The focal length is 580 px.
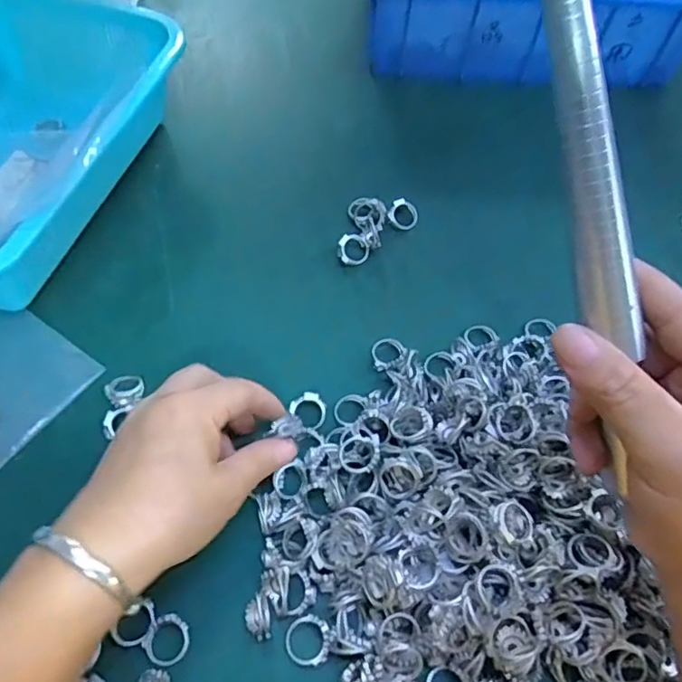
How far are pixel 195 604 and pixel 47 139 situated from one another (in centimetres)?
36.9

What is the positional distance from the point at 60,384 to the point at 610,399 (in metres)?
0.302

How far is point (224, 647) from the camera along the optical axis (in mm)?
282

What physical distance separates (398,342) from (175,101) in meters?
0.295

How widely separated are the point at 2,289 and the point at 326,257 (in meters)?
0.216

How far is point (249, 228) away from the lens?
42.9 cm

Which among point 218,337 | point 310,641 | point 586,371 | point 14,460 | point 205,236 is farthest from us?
point 205,236

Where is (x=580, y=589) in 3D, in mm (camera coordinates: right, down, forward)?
(116, 120, 280)

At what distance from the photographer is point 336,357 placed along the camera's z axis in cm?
37.1

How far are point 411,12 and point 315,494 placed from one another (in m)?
0.394

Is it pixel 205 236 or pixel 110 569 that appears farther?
pixel 205 236

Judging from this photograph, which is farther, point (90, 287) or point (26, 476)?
point (90, 287)

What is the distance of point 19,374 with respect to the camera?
35.1 centimetres

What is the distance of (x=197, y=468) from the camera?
25.8 cm

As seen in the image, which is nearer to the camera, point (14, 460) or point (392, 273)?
point (14, 460)

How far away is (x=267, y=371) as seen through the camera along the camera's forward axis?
1.217 ft

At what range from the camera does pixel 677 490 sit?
18.8 centimetres

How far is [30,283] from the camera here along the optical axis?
0.381 meters

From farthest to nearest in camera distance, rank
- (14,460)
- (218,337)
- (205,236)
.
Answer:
(205,236) > (218,337) > (14,460)

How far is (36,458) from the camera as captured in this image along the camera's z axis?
1.084 ft

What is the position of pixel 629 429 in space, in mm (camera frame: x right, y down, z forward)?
(97, 30, 194)

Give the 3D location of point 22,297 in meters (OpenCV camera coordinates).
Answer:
(-0.208, -0.029, 0.376)

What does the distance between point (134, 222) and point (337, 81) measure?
0.240 meters
